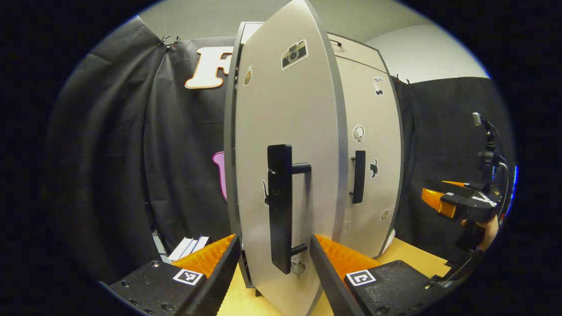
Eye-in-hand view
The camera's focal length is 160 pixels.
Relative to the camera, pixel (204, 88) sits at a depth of 561 mm.
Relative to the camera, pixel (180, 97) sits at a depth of 540 mm.
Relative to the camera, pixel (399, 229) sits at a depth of 787 mm.
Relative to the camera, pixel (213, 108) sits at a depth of 582 mm.
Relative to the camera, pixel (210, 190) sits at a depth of 605 mm.
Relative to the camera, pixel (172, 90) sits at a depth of 524 mm.
